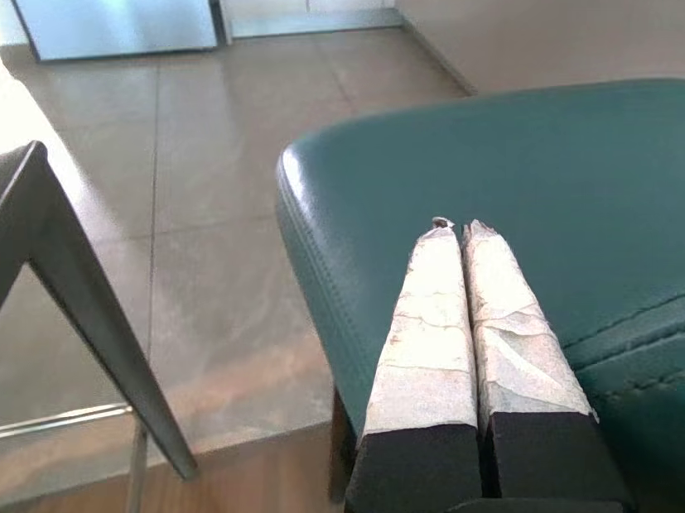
Going by depth from the camera, is the spot at pixel (x=355, y=63) the nearer one relative to the spot at pixel (x=470, y=53)?
No.

Say how much deeper the spot at pixel (x=168, y=70) sits than the spot at pixel (x=555, y=51). [centimeters] Reply in plain English.
Depth-wise, the spot at pixel (x=168, y=70) exceeds the spot at pixel (x=555, y=51) by 96 cm.

the depth at the spot at pixel (x=254, y=12) in centimeters? Reply in plain English.
The camera is separated from the spot at pixel (x=254, y=12) by 222 cm.

Which object lies further away from the lens, the spot at pixel (x=250, y=108) or the spot at pixel (x=262, y=323)? Reply in plain English.
Seen from the camera, of the spot at pixel (x=250, y=108) and the spot at pixel (x=262, y=323) the further one is the spot at pixel (x=250, y=108).

What is the distance between the spot at pixel (x=555, y=51) and the spot at pixel (x=262, y=323), measured point to point in centimeters? Reply in plain English.
distance from the spot at pixel (x=555, y=51) to the spot at pixel (x=262, y=323) is roughly 85 cm

How far is the spot at pixel (x=168, y=70) to the spot at pixel (x=254, y=12) in centimeters? Reply in plain English.
Going straight from the spot at pixel (x=168, y=70) to the spot at pixel (x=254, y=12) covers 43 cm.

Calculate the distance from the spot at pixel (x=355, y=63) to the spot at pixel (x=250, y=108). [centimeters] Reply in plain English.
A straight line from the spot at pixel (x=355, y=63) to the spot at pixel (x=250, y=108) would be 52 cm long.

